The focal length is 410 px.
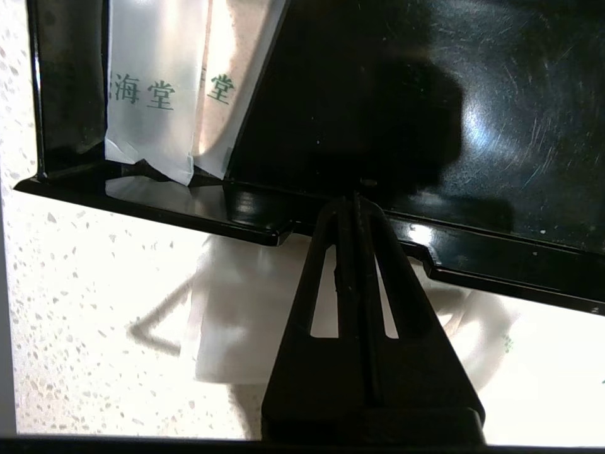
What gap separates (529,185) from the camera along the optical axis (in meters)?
0.146

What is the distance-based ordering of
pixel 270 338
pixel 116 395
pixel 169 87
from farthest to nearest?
1. pixel 116 395
2. pixel 270 338
3. pixel 169 87

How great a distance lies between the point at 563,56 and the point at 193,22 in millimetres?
130

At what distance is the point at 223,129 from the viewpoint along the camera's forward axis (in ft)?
0.539

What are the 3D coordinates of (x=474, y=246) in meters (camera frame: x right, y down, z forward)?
(0.061, 0.007, 0.143)

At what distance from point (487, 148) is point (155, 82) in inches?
4.98

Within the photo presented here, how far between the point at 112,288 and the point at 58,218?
40mm

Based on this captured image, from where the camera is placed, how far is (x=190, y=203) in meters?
0.147

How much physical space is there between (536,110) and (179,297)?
16.6cm

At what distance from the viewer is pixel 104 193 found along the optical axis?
14.6 cm

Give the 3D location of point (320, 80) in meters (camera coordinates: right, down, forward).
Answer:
(0.007, -0.054, 0.151)

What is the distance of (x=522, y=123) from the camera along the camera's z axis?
5.57 inches

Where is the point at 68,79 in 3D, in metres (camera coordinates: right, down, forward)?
(-0.082, -0.052, 0.148)

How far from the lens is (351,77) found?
14.8 cm

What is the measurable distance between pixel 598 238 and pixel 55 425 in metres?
0.283

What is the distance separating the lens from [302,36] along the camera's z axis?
14.9 centimetres

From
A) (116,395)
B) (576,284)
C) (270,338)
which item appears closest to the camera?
(576,284)

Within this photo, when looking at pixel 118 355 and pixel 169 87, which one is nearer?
pixel 169 87

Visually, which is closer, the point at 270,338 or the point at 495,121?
the point at 495,121

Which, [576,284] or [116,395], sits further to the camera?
[116,395]

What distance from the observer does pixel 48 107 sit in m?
0.143

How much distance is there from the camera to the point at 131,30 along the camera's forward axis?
0.511ft

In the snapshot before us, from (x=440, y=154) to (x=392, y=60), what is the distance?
37mm
